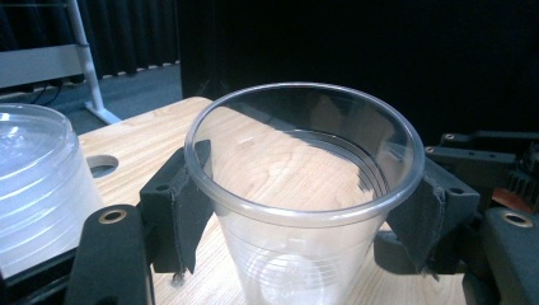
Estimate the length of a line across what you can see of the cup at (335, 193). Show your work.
Real span ≈ 4.8 cm
Endpoints: (206, 193), (409, 193)
Apparent span = 409 − 206 = 203 px
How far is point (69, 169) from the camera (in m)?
0.08
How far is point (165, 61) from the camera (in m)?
2.48
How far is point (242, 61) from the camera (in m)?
1.25
